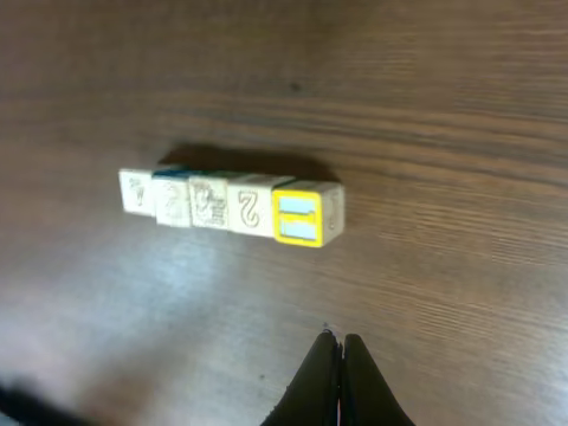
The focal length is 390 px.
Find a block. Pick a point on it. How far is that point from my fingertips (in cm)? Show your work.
Where the fingertips would meet: pixel (336, 353), depth ≈ 9.5 cm
Block: pixel (308, 201), depth ≈ 20.1 cm
Forward = object depth − fingertip depth = 20.1 − 9.5 = 10.6 cm
Right of the fingertips ≈ -1.5 cm
Down from the fingertips ≈ -4.0 cm
Straight-line distance = √(forward² + right² + down²) = √(10.6² + (-1.5)² + (-4.0)²) = 11.4 cm
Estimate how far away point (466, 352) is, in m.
0.22
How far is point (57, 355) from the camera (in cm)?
40.3
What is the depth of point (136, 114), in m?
0.28
